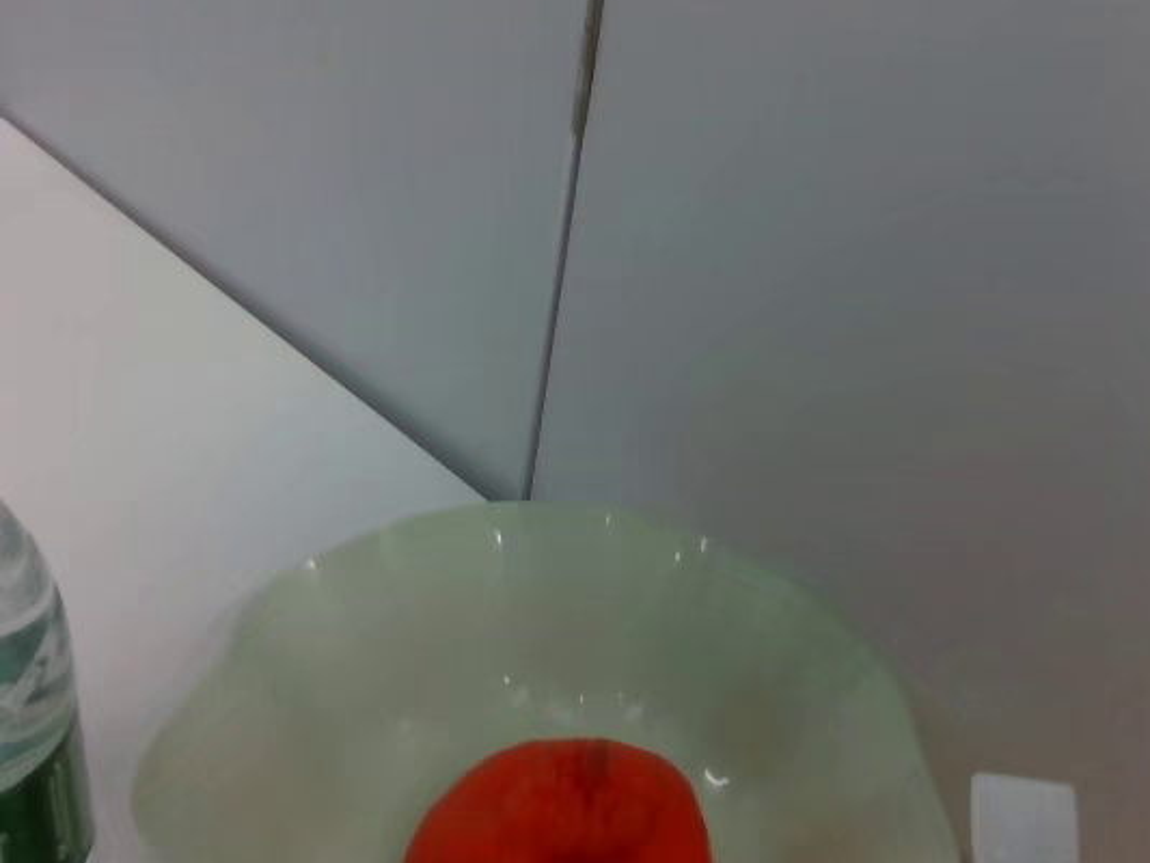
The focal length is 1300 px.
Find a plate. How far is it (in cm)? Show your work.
Pixel: (283, 659)
Endpoints: (180, 708), (907, 708)
Size in the image = 907 - 180 = 727 px
True size ≈ 20.8 cm
Depth = focal length * true size / size in the image = 1300 * 20.8 / 727 = 37.2 cm
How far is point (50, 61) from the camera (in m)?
0.635
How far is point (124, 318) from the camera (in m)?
0.576
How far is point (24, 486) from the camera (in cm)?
48.5
